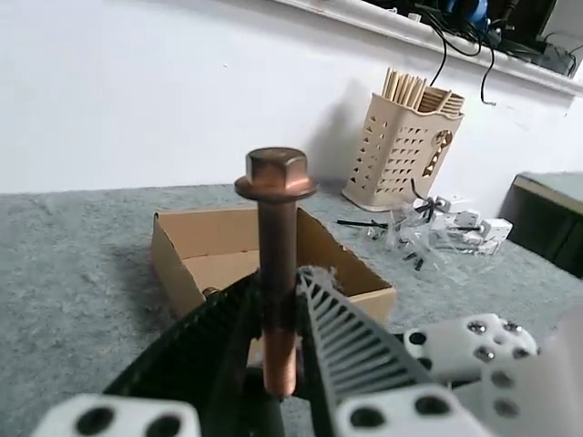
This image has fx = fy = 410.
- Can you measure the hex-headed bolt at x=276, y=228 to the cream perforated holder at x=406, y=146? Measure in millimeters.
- About 527 millimetres.
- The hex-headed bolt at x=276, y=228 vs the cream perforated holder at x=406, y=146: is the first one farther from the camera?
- No.
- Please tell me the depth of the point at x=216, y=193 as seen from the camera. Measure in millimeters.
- About 545 millimetres.
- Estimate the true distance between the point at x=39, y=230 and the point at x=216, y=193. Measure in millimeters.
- About 217 millimetres.
